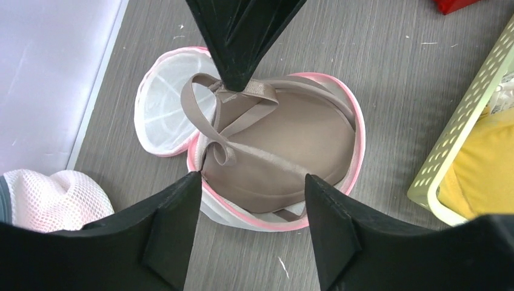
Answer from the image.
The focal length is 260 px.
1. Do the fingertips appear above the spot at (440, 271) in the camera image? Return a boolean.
true
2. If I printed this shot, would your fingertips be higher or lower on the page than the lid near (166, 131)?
lower
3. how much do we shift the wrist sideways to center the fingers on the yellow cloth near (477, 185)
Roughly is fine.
right: 0.21 m
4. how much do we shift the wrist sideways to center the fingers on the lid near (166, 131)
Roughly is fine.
left: 0.12 m
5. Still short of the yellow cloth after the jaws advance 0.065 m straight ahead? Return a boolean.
false
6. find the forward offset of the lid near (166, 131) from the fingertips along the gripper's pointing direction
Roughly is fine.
0.16 m
